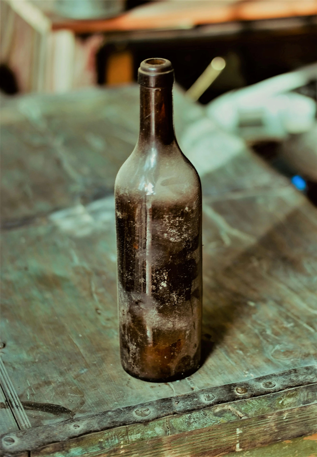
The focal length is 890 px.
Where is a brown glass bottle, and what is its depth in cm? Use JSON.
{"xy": [158, 241], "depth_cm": 79.4}
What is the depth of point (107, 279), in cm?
104.1
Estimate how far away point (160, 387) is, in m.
0.838
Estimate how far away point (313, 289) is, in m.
1.011
